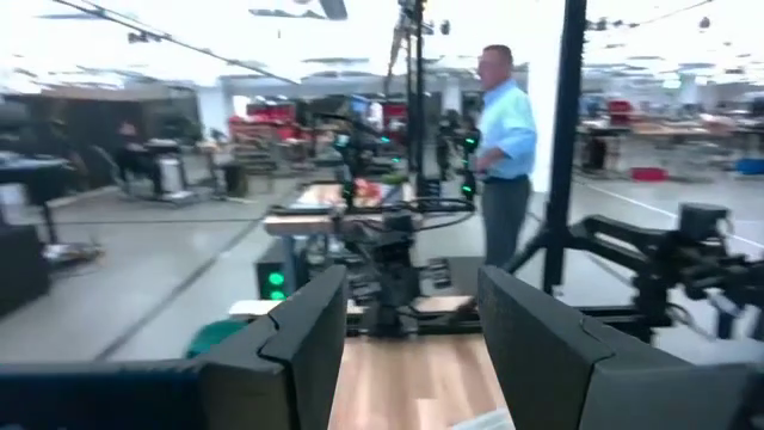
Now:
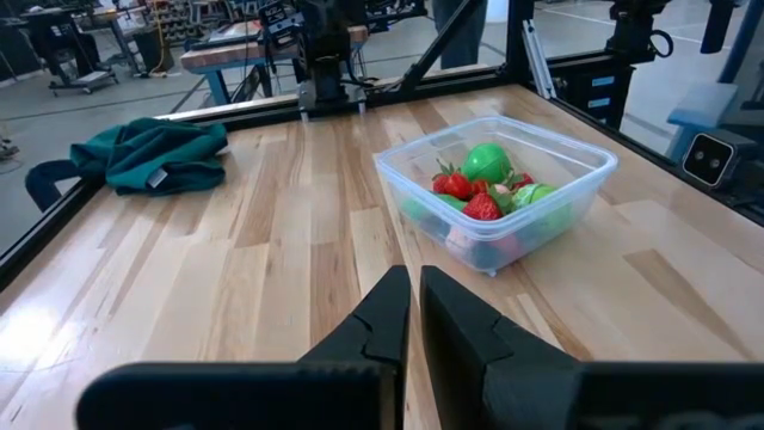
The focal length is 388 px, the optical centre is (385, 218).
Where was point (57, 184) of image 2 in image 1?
hidden
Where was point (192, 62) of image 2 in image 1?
[273, 227]
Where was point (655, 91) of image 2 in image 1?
hidden
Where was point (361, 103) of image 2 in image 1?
[413, 334]
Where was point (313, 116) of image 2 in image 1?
[371, 336]
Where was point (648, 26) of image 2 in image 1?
[664, 299]
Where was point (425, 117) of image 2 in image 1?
[465, 360]
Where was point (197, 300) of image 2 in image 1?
out of view
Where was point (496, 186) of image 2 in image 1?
out of view
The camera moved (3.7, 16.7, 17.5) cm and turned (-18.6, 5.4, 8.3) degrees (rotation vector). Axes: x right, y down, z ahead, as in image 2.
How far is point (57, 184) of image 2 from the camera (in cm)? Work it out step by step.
In image 1: hidden, so can't triangulate
Depth ≈ 56.4 cm
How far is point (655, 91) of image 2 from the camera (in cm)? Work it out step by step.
In image 1: hidden, so can't triangulate
Depth ≈ 204.1 cm
